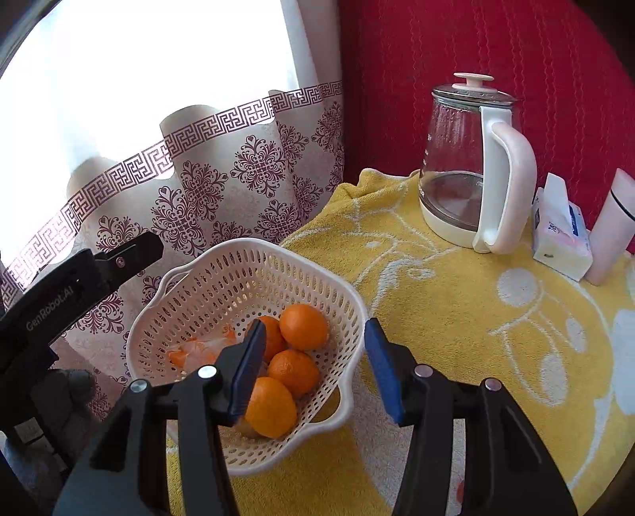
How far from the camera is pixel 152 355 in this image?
0.539 ft

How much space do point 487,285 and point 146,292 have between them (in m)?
0.58

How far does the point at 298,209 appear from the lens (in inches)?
23.84

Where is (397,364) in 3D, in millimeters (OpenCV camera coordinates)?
(30, 38, 81)

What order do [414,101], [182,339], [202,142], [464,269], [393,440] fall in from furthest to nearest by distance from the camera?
[414,101]
[202,142]
[464,269]
[182,339]
[393,440]

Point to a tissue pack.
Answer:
(559,234)

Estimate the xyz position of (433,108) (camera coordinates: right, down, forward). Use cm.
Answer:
(13.7, -17.8, 21.8)

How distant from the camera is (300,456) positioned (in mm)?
144

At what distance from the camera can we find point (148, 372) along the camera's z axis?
148mm

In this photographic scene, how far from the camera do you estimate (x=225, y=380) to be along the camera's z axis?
2.88 inches

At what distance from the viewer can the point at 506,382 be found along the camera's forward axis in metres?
0.14

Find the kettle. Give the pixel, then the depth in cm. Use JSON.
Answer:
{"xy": [472, 166], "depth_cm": 21.0}

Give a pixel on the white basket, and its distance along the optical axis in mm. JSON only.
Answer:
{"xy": [191, 285], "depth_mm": 204}

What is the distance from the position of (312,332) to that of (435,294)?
132 millimetres

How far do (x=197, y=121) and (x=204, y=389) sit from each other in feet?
1.66

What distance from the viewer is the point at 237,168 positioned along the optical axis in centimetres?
48.8

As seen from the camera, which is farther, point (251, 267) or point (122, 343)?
point (122, 343)

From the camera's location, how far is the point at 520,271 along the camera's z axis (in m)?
0.22

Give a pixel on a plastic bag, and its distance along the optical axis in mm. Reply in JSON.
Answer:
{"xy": [198, 351], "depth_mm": 162}

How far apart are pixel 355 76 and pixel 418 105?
23.8 centimetres

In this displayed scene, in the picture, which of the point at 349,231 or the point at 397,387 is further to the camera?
the point at 349,231
